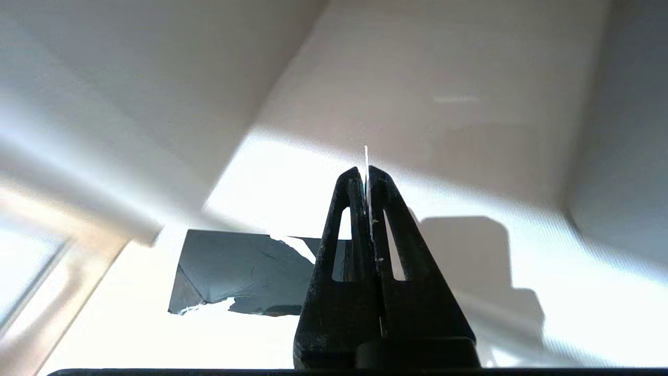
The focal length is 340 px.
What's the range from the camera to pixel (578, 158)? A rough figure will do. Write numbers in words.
one hundred ninety-three millimetres

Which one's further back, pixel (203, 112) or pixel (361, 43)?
pixel (361, 43)

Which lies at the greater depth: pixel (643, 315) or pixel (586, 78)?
pixel (586, 78)

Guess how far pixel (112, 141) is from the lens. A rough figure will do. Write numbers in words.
one hundred seventy-five millimetres

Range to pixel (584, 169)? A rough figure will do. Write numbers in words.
one hundred eighty-seven millimetres

